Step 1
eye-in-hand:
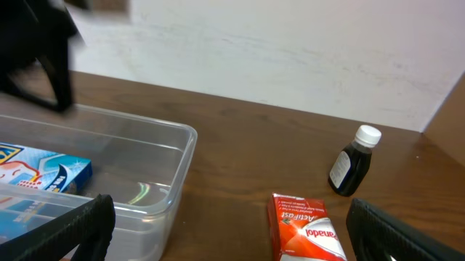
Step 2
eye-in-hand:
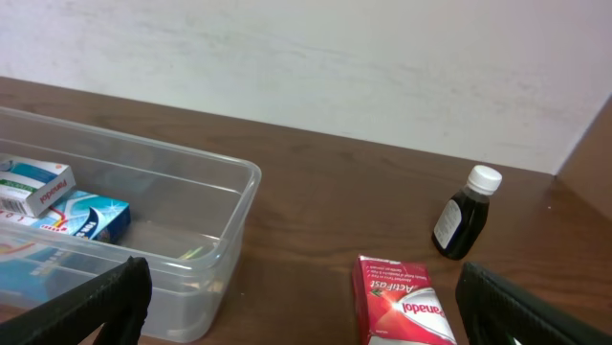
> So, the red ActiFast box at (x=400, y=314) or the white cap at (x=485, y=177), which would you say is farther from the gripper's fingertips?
white cap
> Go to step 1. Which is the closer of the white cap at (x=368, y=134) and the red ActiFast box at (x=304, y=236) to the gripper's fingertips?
red ActiFast box
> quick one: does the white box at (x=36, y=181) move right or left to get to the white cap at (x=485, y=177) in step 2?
right
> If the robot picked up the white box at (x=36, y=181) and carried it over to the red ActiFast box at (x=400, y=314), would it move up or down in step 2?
down
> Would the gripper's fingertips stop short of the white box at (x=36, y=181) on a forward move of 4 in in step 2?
Yes
